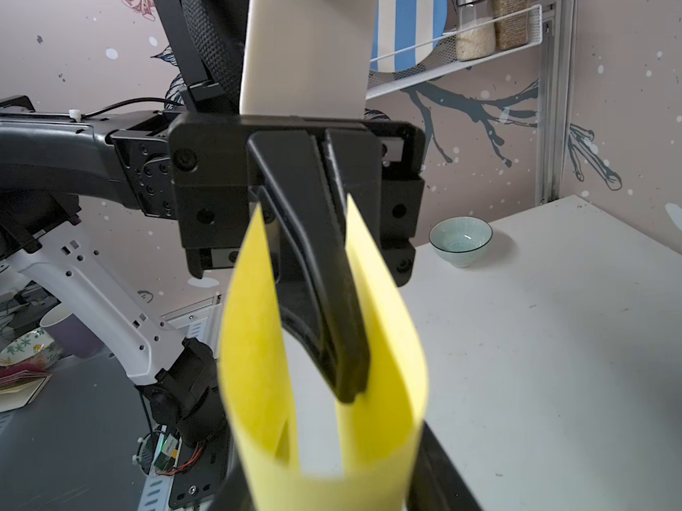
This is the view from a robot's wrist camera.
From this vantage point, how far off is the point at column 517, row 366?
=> 47.8 cm
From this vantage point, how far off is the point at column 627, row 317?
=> 49.2 cm
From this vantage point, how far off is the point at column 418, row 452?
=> 7.8 cm
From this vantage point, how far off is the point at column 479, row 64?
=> 65.6 cm
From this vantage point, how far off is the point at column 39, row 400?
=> 67.6 cm
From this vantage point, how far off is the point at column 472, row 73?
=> 66.2 cm
